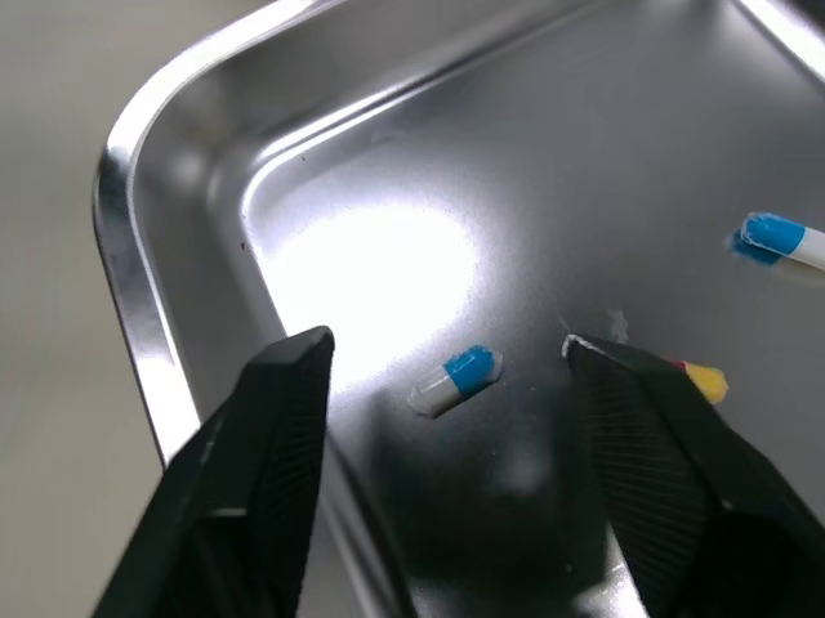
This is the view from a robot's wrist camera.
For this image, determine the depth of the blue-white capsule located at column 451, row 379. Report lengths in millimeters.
122

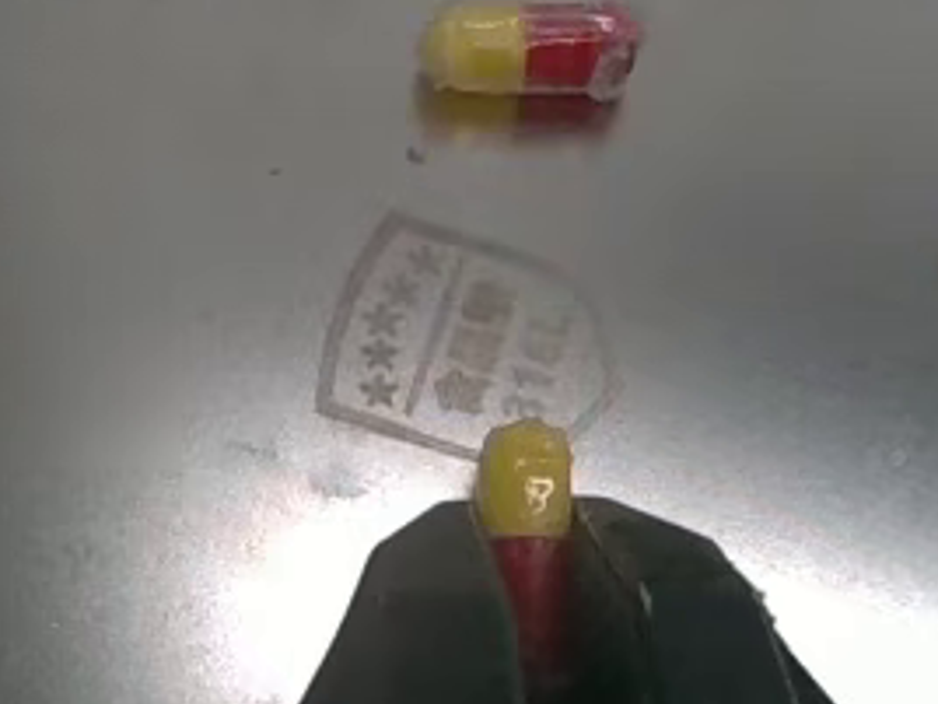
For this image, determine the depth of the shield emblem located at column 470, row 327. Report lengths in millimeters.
116

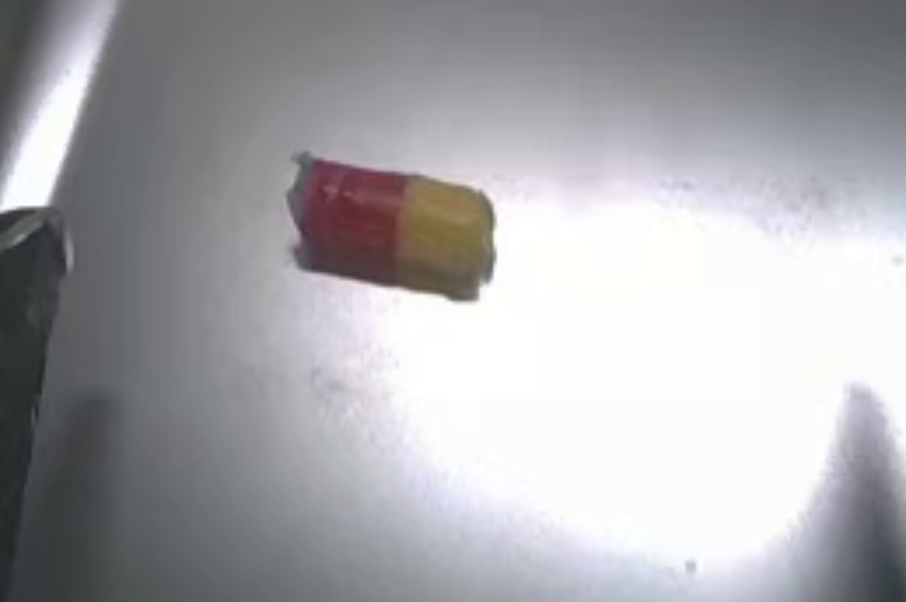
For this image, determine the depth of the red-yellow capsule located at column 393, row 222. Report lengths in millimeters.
127

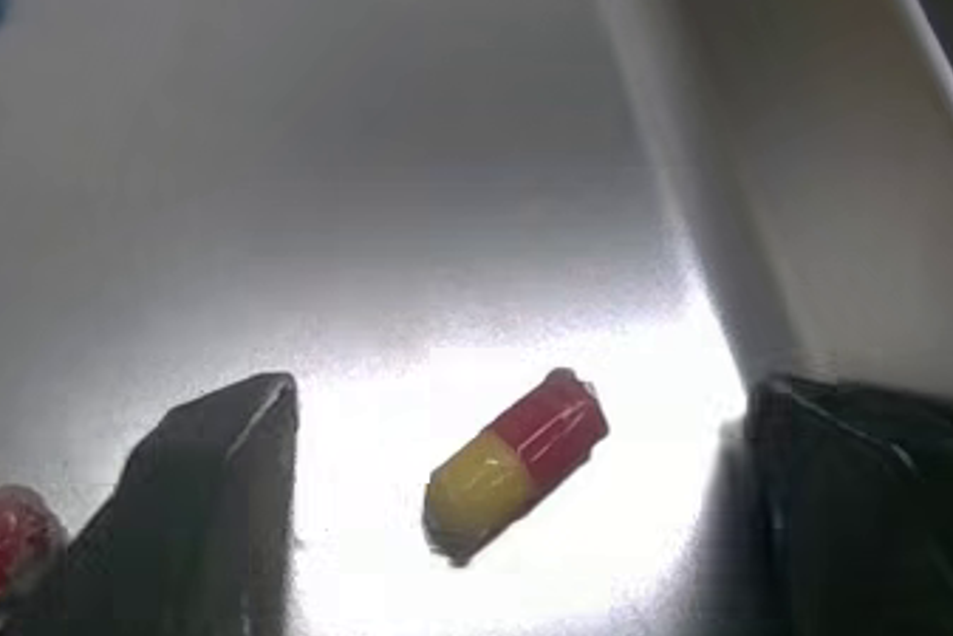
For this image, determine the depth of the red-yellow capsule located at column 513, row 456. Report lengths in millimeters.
99

